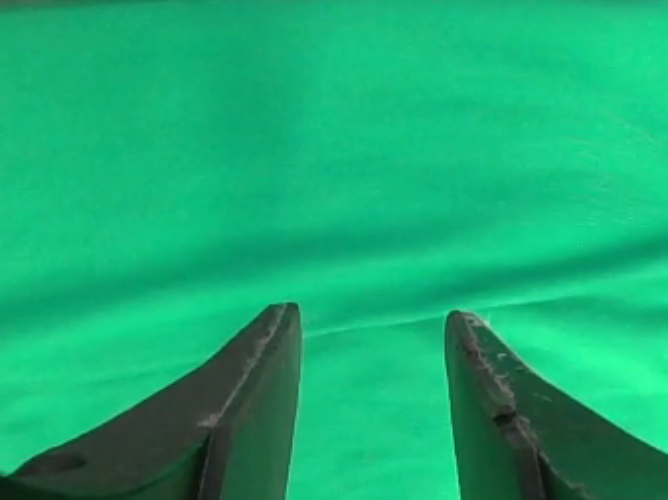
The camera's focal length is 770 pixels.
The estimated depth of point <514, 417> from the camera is 9.3 centimetres.
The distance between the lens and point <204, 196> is 21.8 centimetres.
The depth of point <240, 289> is 23.1 centimetres.
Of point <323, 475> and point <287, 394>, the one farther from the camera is point <323, 475>.
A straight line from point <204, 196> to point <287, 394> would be 9.6 centimetres long.
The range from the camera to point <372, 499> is 26.9 centimetres.
